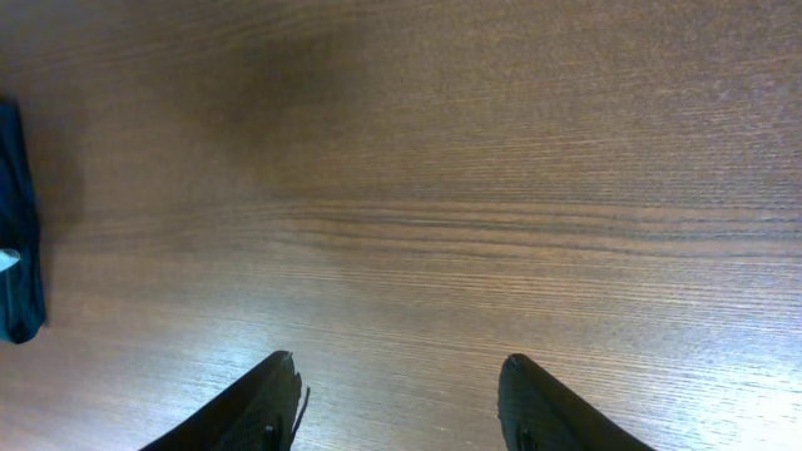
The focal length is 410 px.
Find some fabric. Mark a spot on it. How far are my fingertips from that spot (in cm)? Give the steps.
Where the fingertips would meet: at (396, 373), depth: about 9.5 cm
Fabric: at (20, 279), depth: about 45.5 cm
Forward = object depth - fingertip depth = 45.5 - 9.5 = 36.0 cm
Right of the fingertips: about -42.5 cm
Down from the fingertips: about 2.8 cm
Total distance = sqrt(forward^2 + right^2 + down^2) = sqrt(36.0^2 + (-42.5)^2 + 2.8^2) = 55.8 cm
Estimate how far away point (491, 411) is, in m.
0.284
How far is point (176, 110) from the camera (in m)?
0.368
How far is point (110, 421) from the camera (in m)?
0.455
